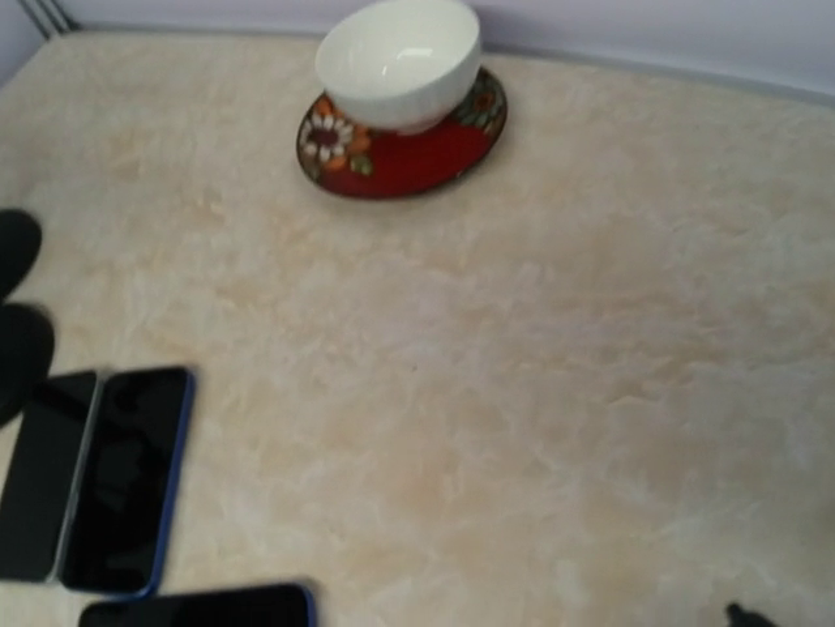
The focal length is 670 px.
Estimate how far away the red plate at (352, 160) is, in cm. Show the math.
Physical size: about 15.5 cm
Edges: (298, 156), (505, 122)
Size in the image = sqrt((505 - 298)^2 + (156 - 122)^2) = 210 px
Depth = focal length * physical size / size in the image = 670 * 15.5 / 210 = 49.5 cm
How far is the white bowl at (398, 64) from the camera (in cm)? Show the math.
Physical size: about 11.5 cm
Edges: (316, 66), (479, 66)
Size in the image = 479 - 316 = 163 px
Depth = focal length * physical size / size in the image = 670 * 11.5 / 163 = 47.3 cm
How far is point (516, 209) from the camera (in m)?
0.434
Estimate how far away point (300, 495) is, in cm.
36.1
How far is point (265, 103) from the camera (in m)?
0.561
